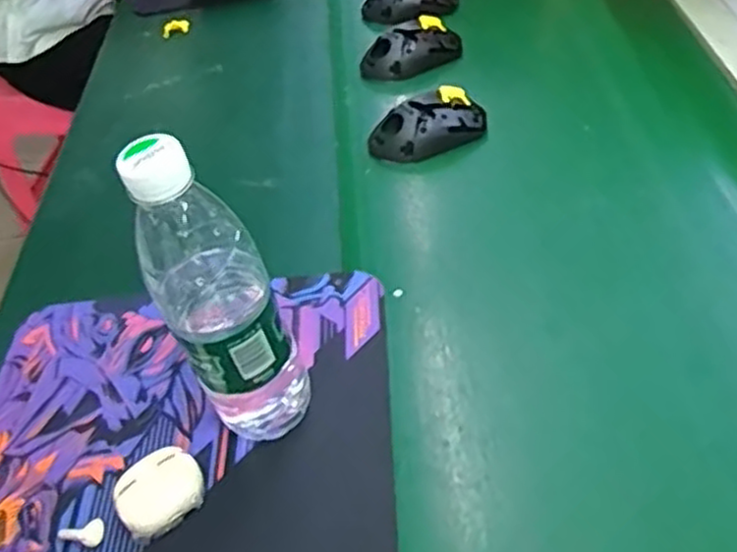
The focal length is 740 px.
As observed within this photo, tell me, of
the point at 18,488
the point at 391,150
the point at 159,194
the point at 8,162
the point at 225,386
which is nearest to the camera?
the point at 159,194

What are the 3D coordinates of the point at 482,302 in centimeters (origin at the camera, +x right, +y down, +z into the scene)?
(8.9, 2.0, 57.8)

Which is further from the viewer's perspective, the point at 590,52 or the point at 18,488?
the point at 590,52

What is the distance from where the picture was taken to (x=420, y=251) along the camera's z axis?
0.620 meters

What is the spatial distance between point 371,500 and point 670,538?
0.179 m

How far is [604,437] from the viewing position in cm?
49.0

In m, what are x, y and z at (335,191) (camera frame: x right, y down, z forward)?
(-0.031, -0.080, 0.686)

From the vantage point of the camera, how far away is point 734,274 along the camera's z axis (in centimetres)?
56.7

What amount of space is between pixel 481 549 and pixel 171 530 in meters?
0.191

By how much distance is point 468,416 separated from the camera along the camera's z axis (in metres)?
0.505

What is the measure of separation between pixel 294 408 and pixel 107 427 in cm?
13.4

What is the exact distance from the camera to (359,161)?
2.323 feet

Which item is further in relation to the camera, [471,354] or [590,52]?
[590,52]

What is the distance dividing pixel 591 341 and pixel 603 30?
1.485 ft

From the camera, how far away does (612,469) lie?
0.475 meters

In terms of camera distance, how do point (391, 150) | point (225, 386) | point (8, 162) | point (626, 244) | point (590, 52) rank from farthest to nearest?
point (8, 162)
point (590, 52)
point (391, 150)
point (626, 244)
point (225, 386)

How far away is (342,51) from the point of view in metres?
0.851

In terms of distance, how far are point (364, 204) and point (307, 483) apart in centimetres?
27.2

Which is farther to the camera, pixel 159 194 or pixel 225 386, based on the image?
pixel 225 386

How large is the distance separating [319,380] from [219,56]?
1.664 ft

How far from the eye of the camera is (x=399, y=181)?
0.685 m

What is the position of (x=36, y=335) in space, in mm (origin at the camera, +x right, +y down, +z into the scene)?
(-264, 47, 594)

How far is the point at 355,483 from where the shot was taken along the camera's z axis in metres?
0.479
